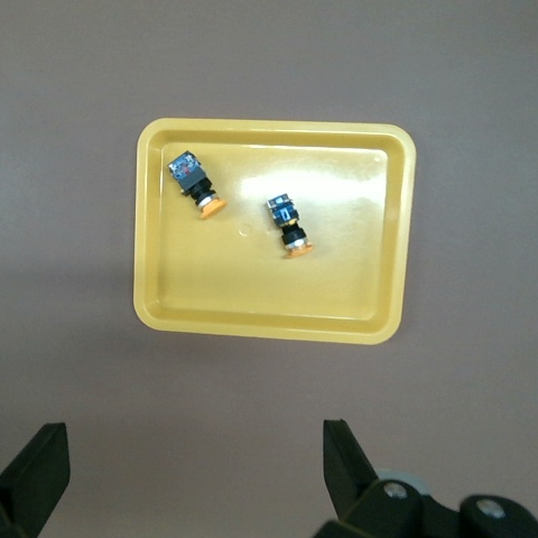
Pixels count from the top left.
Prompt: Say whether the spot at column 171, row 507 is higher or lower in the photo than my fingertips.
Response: Lower.

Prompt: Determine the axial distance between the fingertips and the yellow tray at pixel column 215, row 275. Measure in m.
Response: 0.407m.

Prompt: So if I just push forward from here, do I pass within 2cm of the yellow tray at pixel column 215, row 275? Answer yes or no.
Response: Yes.

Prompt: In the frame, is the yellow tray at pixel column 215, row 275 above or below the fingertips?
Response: Above.

